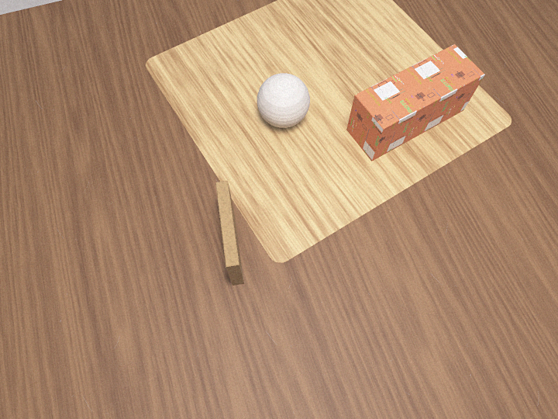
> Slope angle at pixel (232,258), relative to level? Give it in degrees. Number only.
0
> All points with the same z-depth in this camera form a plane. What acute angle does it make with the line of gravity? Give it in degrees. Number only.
65
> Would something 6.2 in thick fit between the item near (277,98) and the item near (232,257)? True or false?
false
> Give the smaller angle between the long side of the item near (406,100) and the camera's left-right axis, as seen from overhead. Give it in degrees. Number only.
31
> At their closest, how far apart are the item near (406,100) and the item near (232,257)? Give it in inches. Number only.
7.1
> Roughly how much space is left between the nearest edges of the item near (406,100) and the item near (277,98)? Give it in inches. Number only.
2.0
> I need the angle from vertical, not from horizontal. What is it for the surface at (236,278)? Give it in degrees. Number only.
0
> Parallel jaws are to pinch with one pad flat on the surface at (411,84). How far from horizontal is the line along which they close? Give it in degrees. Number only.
90
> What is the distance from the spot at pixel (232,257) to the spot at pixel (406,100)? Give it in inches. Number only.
10.7
